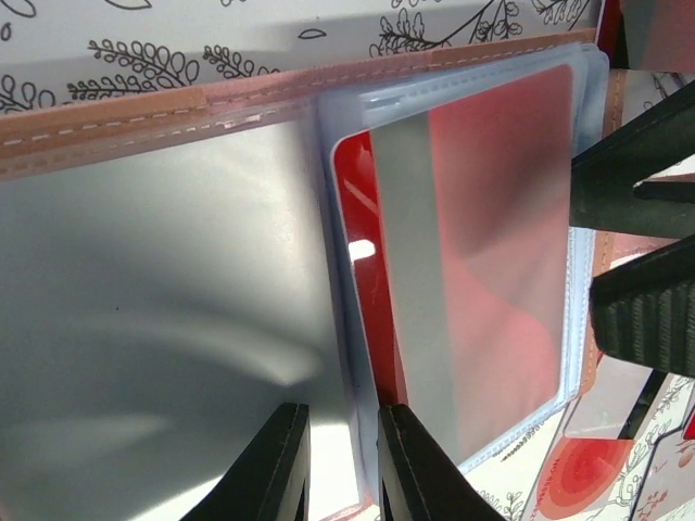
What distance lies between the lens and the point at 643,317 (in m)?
0.07

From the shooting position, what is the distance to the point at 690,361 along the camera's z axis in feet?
0.25

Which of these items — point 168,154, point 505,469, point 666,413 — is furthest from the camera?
point 666,413

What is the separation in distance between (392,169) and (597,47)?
0.203ft

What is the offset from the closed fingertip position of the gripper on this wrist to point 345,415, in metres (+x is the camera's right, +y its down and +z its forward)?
(0.000, -0.001, 0.005)

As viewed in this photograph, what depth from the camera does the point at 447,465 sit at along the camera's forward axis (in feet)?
0.21

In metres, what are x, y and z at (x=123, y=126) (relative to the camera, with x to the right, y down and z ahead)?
(-0.032, -0.019, 0.065)

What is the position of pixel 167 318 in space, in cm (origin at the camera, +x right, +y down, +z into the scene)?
(-2.9, 0.9, 7.5)

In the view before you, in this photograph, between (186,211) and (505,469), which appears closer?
(186,211)

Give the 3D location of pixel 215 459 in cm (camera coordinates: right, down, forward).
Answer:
(-2.5, 3.8, 8.8)

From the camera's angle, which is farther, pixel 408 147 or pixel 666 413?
pixel 666 413

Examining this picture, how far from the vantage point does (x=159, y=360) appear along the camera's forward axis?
0.08 metres

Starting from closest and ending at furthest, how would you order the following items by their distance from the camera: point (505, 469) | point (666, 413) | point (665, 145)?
point (665, 145) < point (505, 469) < point (666, 413)

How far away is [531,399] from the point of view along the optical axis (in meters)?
0.13

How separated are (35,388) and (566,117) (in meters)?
0.11

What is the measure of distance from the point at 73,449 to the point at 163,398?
1.5 cm

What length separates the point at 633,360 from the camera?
0.08 meters

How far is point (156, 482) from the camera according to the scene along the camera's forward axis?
0.08 metres

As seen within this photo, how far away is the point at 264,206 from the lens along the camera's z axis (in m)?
0.08

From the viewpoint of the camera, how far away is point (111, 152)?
0.07 m

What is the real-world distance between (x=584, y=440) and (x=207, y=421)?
0.14 meters

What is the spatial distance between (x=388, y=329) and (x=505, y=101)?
0.157ft

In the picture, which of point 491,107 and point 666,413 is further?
point 666,413

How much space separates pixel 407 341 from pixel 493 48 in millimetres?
62

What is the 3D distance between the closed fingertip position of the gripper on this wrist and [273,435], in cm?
2.4

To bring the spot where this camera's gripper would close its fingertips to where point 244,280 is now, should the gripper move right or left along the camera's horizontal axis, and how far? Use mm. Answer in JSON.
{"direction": "left", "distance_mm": 17}

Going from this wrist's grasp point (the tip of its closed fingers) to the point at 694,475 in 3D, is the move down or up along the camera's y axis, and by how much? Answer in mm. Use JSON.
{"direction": "down", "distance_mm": 71}
